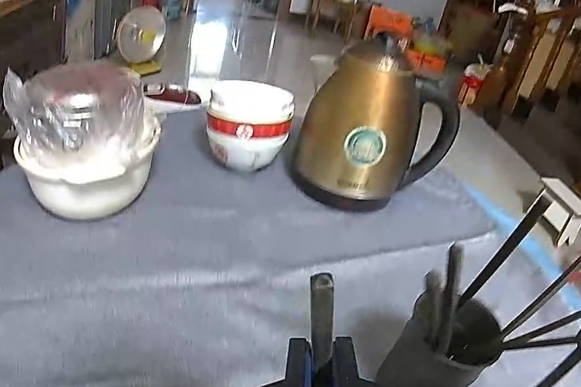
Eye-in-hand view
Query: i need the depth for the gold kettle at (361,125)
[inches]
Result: 19.4 inches
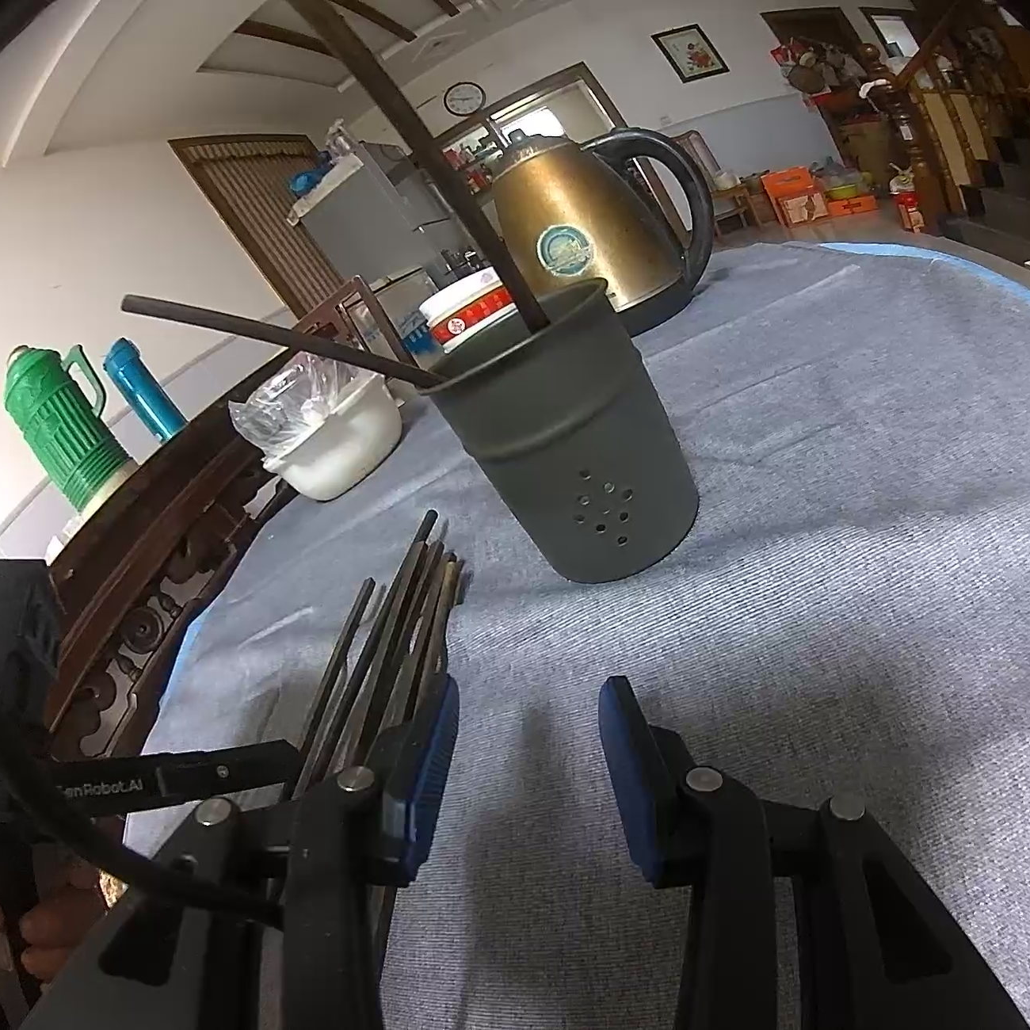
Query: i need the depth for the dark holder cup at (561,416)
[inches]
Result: 5.9 inches
